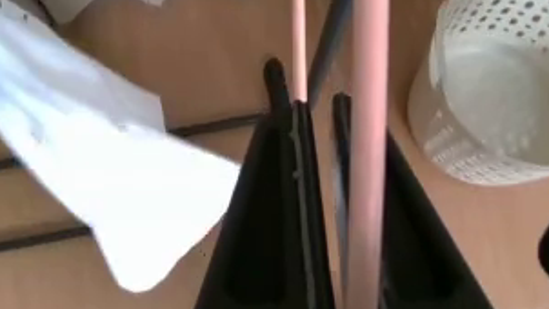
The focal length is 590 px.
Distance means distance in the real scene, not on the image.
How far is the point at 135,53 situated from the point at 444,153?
2.202ft

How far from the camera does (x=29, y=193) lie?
119.9cm

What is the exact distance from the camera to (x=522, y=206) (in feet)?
4.109

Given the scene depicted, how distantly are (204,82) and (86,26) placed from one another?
11.20 inches

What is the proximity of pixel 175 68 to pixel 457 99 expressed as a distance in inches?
23.88

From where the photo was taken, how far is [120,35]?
128.2 cm

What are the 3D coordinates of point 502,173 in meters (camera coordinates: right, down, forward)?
(0.391, 0.032, 1.027)

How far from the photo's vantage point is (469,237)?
1.233m

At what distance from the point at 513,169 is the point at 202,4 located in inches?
28.85

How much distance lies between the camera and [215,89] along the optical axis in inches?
49.96

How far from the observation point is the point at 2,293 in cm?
114.8

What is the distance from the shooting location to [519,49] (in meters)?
1.274

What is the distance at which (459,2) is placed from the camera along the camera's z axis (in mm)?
1060

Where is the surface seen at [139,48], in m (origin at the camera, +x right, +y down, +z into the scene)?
(-0.293, -0.230, 1.279)

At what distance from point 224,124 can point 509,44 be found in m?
0.631

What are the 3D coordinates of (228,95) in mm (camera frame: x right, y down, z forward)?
(-100, -127, 1267)

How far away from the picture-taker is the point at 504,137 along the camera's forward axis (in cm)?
126.8
